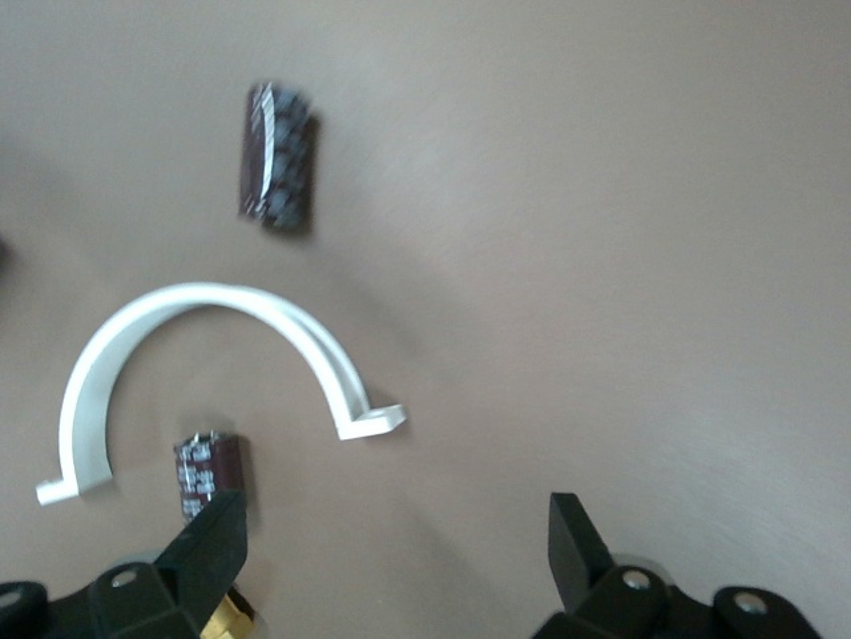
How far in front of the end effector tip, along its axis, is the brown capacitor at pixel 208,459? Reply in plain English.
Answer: Roughly 3.3 inches ahead of the tips.
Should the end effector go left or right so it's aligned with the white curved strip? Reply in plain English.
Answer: Left.
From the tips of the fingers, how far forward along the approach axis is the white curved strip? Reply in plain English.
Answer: 4.2 inches from the fingertips.
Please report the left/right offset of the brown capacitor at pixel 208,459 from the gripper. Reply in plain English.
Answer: Roughly 3.9 inches to the left for the brown capacitor at pixel 208,459.
